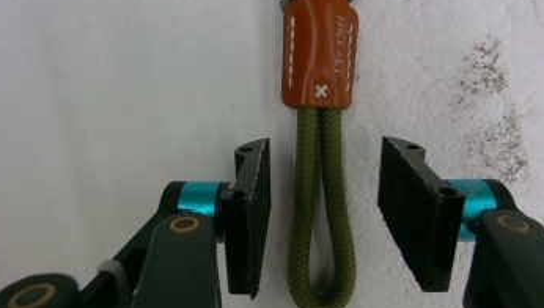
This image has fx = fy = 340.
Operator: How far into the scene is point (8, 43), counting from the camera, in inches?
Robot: ~4.7 in.
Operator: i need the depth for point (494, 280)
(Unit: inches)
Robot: ~2.3 in.
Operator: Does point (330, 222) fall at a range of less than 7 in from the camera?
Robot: Yes.
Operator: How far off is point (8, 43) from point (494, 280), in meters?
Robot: ~0.155 m.
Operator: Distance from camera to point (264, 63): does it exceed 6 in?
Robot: No.
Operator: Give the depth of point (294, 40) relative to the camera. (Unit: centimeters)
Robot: ~10.7 cm.
